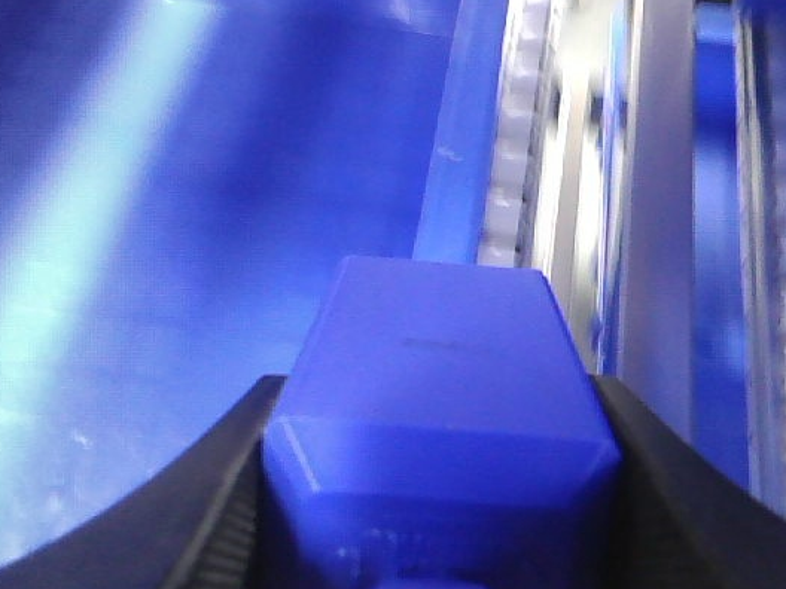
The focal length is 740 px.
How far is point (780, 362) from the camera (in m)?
0.407
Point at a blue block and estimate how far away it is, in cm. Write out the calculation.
Location: (439, 445)
Opposite edges: (265, 443), (615, 443)
Apparent size = 615 - 265 = 350 px
Real size ≈ 4.2 cm
Depth = focal length · real size / apparent size = 740 · 4.2 / 350 = 8.9 cm
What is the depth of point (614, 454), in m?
0.090
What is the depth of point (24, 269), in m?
0.411
